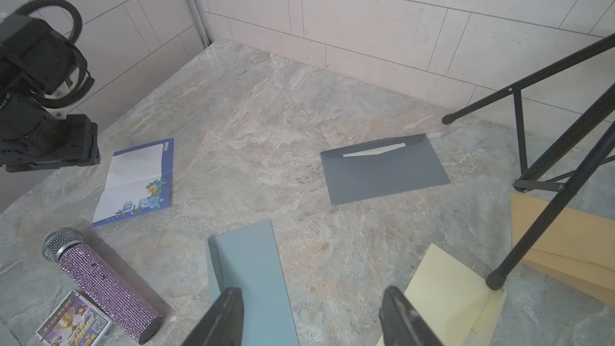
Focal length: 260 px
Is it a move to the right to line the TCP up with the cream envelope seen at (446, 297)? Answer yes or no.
Yes

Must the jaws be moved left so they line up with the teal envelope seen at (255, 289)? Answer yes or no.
Yes

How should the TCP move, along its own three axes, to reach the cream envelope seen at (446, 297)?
Right 19.3 cm, down 25.9 cm, forward 18.8 cm

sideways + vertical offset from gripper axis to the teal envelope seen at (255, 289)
Left 8.4 cm, down 26.8 cm

